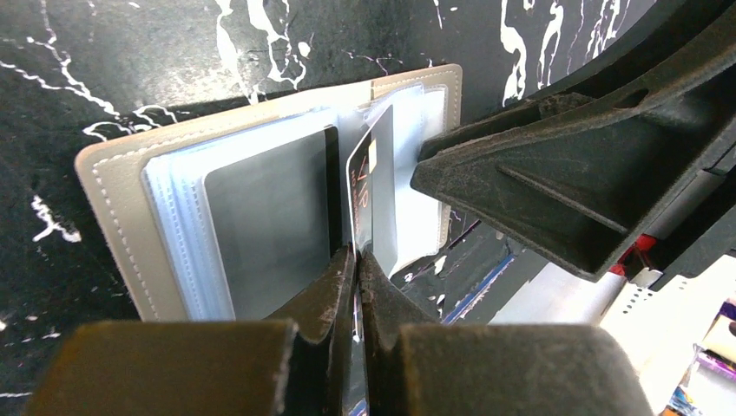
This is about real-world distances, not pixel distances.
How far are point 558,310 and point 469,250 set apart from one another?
0.963ft

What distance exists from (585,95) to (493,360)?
6.02 inches

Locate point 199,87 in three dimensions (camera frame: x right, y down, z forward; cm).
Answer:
(-4.8, -3.7, 11.1)

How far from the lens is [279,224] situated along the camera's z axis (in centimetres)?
14.3

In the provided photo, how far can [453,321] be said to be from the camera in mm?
282

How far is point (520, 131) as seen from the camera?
0.135m

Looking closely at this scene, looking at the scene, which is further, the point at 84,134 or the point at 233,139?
the point at 233,139

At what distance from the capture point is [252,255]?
0.458 ft

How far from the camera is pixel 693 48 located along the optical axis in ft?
0.357

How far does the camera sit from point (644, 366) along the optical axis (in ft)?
1.961

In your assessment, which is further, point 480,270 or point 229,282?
point 480,270

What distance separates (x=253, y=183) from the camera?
0.130m

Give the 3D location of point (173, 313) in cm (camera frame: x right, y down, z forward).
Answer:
(-6.4, 3.5, 12.7)

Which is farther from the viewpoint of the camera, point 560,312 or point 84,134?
point 560,312

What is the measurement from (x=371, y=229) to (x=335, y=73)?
6.7 cm

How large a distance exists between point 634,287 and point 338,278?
0.754 meters

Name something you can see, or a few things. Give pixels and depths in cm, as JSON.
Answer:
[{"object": "card holder", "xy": [109, 194], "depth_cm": 10.3}, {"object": "dark VIP card", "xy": [365, 182], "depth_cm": 15.0}]

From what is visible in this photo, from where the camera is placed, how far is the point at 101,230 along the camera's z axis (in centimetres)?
10.9
